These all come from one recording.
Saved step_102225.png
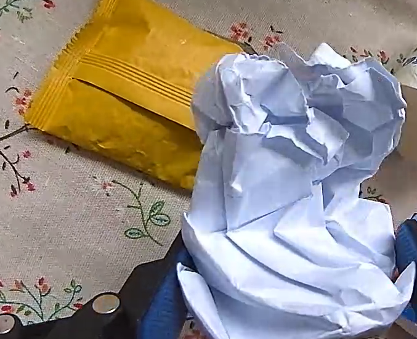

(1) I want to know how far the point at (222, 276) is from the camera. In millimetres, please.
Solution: It's about 92 mm away.
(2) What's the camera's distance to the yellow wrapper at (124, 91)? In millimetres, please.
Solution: 152 mm or so.
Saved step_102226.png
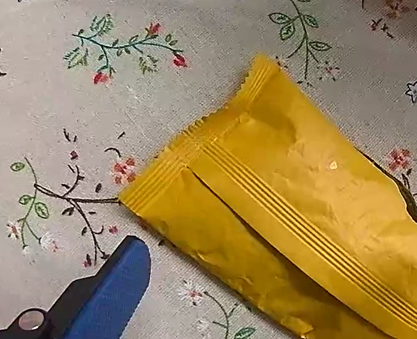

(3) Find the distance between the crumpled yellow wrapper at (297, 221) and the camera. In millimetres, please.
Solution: 122 mm from the camera.
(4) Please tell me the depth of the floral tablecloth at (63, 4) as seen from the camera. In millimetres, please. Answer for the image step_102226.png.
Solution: Roughly 153 mm from the viewpoint.
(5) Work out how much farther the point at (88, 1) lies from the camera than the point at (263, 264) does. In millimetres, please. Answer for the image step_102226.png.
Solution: The point at (88, 1) is 26 mm farther back.
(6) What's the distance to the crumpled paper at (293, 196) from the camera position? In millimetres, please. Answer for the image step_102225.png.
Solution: About 101 mm from the camera.
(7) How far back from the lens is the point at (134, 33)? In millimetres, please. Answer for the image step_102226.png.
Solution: 149 mm from the camera.
